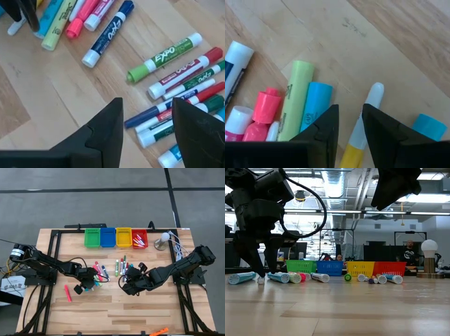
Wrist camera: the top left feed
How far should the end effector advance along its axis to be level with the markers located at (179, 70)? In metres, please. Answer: 0.166 m forward.
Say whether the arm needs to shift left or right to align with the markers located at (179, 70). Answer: For the markers located at (179, 70), it's right.
